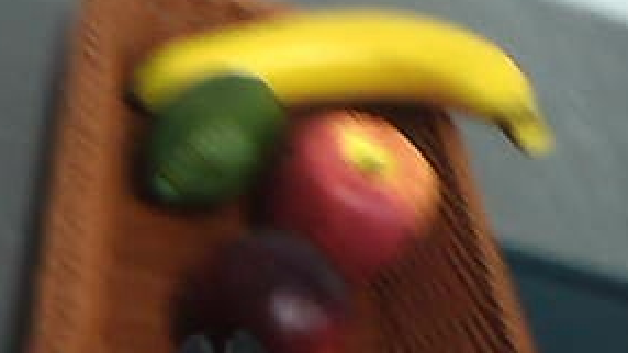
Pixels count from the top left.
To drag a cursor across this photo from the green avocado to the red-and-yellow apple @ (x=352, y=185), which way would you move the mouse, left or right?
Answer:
Right.
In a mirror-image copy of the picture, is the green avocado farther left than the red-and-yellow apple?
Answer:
No.
